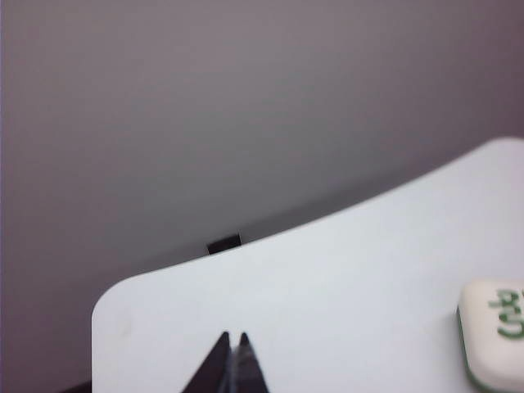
How far in front of the end effector tip, along its axis, is the mahjong at (493, 331)? Report lengths in inches. No need to be exact.
6 inches
If the gripper were to line up with the mahjong at (493, 331), would it shift left or right?
right
